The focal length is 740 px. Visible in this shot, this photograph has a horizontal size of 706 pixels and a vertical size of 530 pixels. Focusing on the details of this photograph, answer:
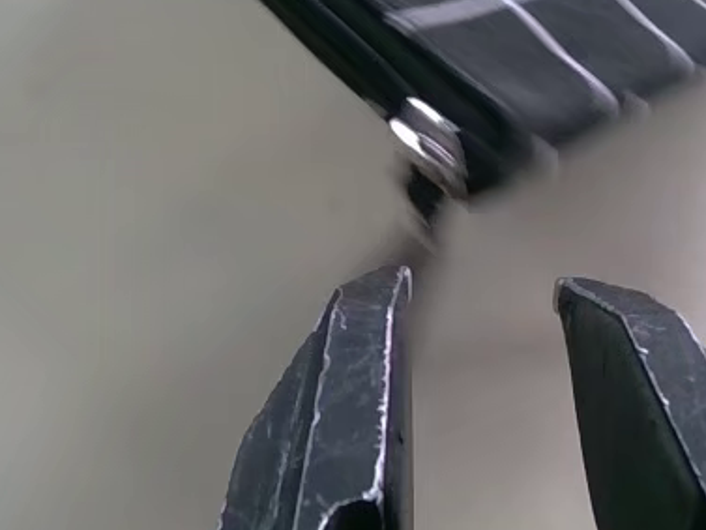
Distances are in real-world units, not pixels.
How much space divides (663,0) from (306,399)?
15.6 centimetres

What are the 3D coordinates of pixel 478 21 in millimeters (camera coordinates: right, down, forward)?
(23, -44, 129)

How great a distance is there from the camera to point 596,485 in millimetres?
80

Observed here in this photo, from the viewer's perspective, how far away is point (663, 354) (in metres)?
0.069

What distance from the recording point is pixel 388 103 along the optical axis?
11.5 centimetres

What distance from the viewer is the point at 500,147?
4.37 inches

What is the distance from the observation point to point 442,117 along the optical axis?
0.111 m

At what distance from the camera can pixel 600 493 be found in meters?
0.079

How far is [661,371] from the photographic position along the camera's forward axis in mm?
67

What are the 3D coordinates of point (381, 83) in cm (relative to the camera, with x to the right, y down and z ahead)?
(0.5, -2.9, 11.6)

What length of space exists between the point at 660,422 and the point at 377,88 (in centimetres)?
7.2

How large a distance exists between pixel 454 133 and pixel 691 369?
2.15 inches

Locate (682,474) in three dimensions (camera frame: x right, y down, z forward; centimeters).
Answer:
(2.7, 1.7, 5.9)

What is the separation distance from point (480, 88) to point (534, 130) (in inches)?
0.42

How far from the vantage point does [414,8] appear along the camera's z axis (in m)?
0.123

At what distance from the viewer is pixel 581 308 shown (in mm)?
87

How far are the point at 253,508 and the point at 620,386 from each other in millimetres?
37
